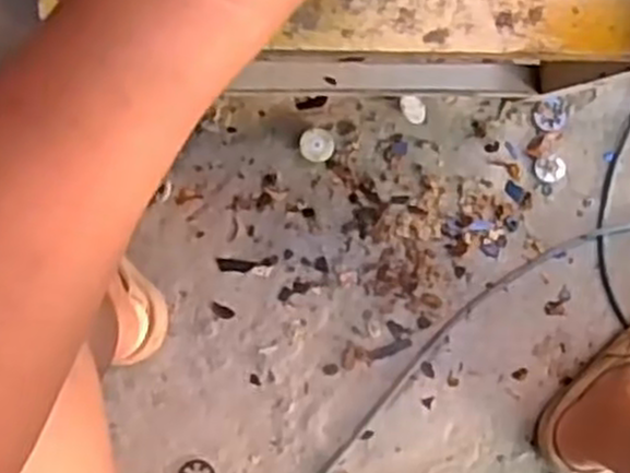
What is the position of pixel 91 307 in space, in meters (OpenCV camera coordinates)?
(-0.067, 0.022, 0.276)

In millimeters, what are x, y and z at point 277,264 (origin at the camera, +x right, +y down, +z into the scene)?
(-31, 25, 785)

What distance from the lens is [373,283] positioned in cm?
78.7

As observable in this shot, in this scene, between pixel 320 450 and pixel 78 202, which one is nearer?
pixel 78 202

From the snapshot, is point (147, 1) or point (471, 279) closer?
point (147, 1)

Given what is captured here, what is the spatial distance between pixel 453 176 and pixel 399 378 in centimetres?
19.3

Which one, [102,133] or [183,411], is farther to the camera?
[183,411]

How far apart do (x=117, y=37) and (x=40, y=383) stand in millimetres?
109

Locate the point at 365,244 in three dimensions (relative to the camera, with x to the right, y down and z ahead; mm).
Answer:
(47, 7, 784)

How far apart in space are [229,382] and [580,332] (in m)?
0.329

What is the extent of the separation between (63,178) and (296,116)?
1.798ft

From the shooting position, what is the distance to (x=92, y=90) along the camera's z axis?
238 mm

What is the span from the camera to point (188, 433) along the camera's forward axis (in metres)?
0.792

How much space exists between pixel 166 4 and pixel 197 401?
59.5cm

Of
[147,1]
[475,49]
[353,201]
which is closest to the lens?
[147,1]

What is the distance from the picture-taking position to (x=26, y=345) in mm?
263

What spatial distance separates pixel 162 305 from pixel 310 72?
0.240m

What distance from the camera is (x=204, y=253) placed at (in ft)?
2.580

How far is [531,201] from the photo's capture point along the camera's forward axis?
2.601ft

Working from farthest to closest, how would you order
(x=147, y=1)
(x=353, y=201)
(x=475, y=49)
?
(x=353, y=201)
(x=475, y=49)
(x=147, y=1)

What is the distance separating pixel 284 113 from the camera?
0.779 meters

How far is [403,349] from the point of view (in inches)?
30.85

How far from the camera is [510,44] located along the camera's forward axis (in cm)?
35.7
